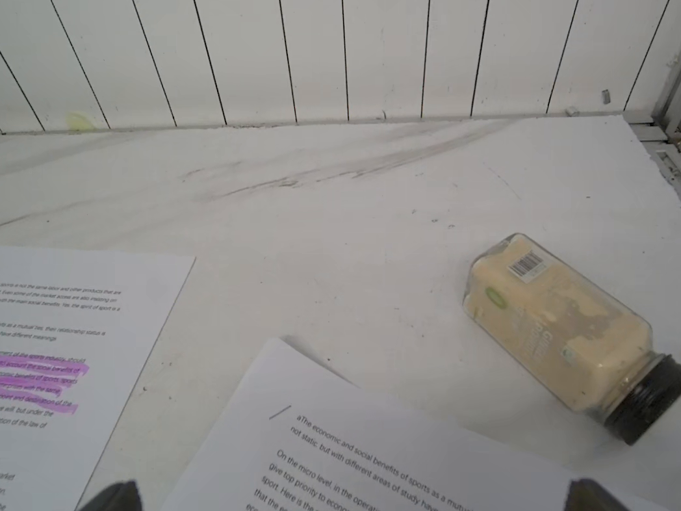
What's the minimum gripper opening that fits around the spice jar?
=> 5.4 centimeters
